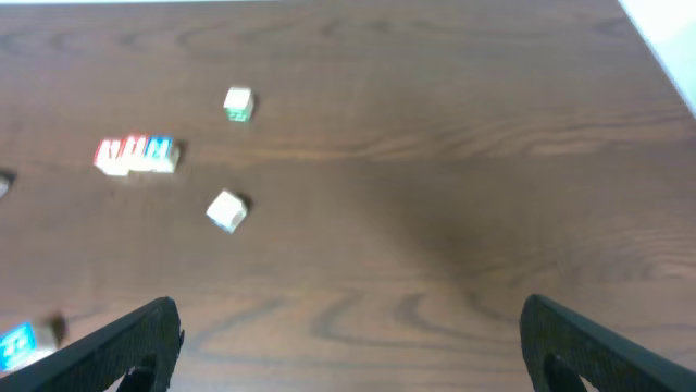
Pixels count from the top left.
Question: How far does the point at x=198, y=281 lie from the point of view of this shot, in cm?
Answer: Maybe 40.1 cm.

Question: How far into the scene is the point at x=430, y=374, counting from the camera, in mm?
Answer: Somewhere near 364 mm.

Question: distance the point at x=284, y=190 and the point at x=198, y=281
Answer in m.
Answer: Around 0.148 m.

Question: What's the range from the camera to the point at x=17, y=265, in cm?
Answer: About 40.5 cm from the camera.

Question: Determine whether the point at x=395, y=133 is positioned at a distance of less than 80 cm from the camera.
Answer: yep

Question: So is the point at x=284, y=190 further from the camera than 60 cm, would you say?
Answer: nope

